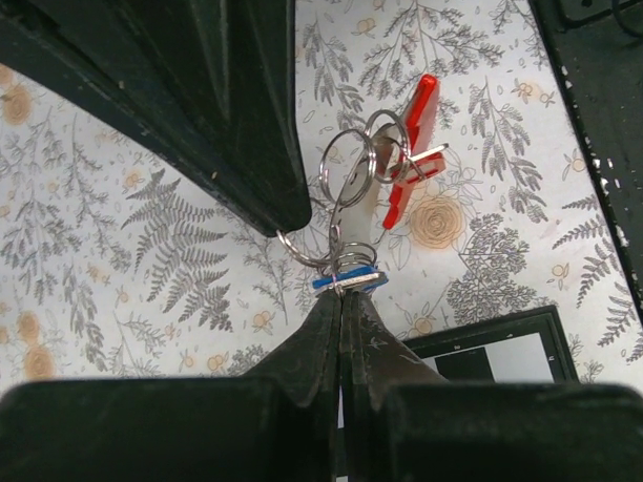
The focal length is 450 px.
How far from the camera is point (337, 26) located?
0.35m

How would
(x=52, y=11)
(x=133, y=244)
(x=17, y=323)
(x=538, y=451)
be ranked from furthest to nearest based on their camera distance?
1. (x=17, y=323)
2. (x=133, y=244)
3. (x=52, y=11)
4. (x=538, y=451)

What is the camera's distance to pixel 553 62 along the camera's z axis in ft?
0.99

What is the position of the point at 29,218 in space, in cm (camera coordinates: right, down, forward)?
(-28.9, -2.2, 47.0)

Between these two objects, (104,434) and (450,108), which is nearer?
(104,434)

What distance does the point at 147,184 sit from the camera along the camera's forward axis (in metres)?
0.42

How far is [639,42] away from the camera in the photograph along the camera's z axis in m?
0.28

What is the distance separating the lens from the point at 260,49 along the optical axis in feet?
0.41

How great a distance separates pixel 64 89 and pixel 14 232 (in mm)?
453

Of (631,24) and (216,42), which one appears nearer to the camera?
(216,42)

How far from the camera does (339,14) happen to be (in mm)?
355

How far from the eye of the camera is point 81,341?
1.464 feet

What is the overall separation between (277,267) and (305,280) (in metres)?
0.03

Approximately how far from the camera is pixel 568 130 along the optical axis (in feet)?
0.97

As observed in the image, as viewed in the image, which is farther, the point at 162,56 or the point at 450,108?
the point at 450,108

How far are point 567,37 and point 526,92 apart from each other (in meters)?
0.04

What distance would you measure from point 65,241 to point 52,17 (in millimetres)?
417

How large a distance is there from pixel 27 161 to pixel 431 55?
0.40m

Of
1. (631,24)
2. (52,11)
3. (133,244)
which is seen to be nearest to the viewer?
(52,11)

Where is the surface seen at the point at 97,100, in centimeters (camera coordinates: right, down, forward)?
(-4.9, -3.1, 10.3)

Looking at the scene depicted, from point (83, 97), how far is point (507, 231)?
0.913ft

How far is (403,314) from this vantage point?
336 millimetres

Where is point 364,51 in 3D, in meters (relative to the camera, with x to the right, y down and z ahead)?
(0.034, -0.146, 0.348)
